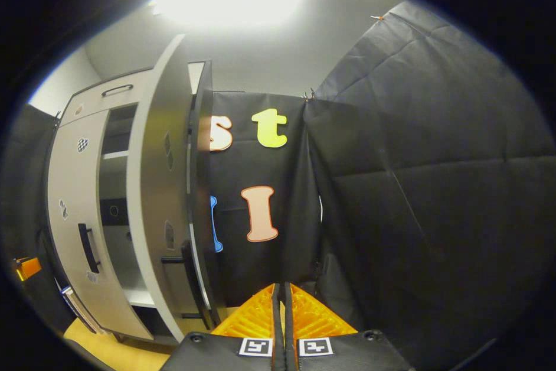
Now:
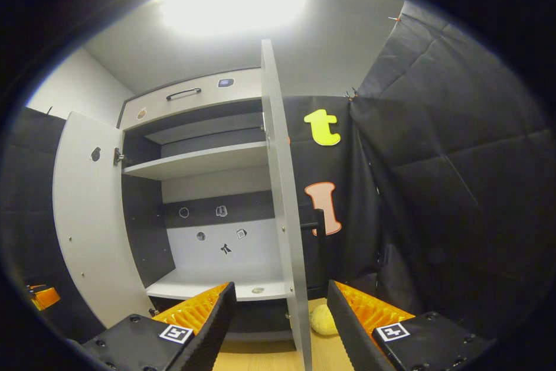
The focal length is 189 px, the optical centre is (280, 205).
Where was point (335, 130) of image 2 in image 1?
[283, 132]
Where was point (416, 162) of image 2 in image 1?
[360, 174]
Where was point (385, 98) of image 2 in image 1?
[340, 102]
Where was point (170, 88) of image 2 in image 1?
[109, 83]
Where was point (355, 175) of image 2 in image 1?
[298, 181]
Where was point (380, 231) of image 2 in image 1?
[318, 241]
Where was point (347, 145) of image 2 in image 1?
[294, 148]
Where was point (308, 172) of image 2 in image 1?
[247, 174]
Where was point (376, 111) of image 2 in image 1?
[328, 115]
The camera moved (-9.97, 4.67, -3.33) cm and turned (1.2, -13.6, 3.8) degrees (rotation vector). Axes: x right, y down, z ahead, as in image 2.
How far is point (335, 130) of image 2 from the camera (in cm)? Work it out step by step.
Match in image 1: (283, 132)
Lens distortion: too large to triangulate
Depth: about 95.7 cm
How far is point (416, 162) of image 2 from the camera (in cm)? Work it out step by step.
Match in image 1: (360, 174)
Lens distortion: too large to triangulate
Depth: about 52.5 cm
